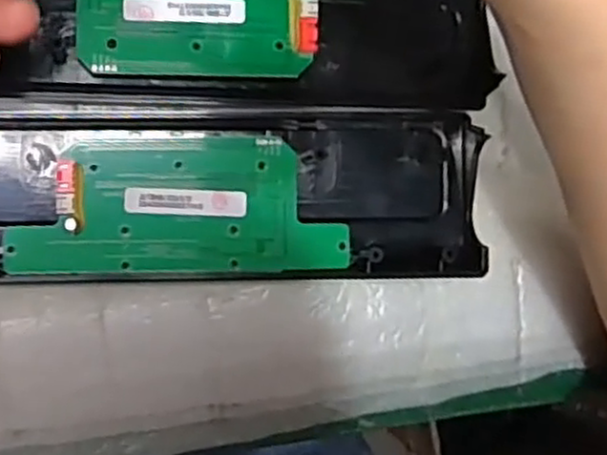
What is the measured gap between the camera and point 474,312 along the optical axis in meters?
0.335

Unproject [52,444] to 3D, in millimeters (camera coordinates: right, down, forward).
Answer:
(-104, 90, 292)

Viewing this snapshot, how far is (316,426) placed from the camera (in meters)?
0.322

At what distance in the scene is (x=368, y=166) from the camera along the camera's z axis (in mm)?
315

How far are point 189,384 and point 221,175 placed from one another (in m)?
0.089

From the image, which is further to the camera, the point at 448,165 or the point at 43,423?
the point at 448,165

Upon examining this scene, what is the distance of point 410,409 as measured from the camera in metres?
0.333

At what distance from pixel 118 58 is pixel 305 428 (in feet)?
0.576

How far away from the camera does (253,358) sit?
0.310 meters

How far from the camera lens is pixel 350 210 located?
0.312 metres

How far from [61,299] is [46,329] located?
0.014 m

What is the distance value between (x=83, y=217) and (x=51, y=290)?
0.034 metres

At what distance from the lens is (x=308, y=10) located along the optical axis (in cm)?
29.2

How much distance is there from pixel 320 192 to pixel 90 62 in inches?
4.26

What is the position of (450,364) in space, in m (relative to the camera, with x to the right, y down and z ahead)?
(0.062, 0.059, 0.333)

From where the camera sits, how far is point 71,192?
0.271 meters

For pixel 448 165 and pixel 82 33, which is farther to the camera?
pixel 448 165

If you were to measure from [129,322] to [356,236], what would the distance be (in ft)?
0.333

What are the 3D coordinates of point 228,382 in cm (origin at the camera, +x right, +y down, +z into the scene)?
(-3.2, 6.6, 30.9)

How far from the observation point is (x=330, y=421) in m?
0.322
